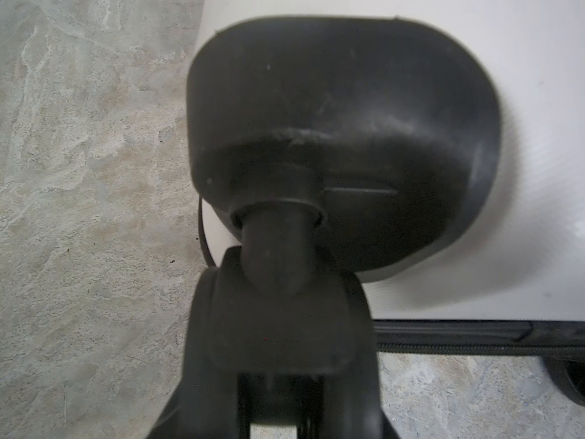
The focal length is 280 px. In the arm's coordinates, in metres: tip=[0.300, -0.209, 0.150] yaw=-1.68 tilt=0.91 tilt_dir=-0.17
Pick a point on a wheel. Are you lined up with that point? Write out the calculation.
Wheel: pixel (574, 376)
Where the gripper would land, going straight down: (249, 356)
Gap right in the picture: about 0.274 m
Gap up in the picture: about -0.016 m
Picture right, in the arm's axes = (cos(yaw), sin(yaw)) = (cos(-1.68), sin(-1.68)) = (-0.109, -0.994)
Picture up, in the arm's axes = (-sin(yaw), cos(yaw)) = (0.994, -0.109)
Move = gap right * picture right + gap up * picture up = 0.274 * (-0.109, -0.994) + (-0.016) * (0.994, -0.109) = (-0.046, -0.271) m
Goal = tip + move = (0.300, -0.209) + (-0.046, -0.271) = (0.254, -0.480) m
Distance to move = sqrt((-0.046)^2 + (-0.271)^2) = 0.275 m
Lined up (within 0.02 m)? 0.275 >= 0.02, so no
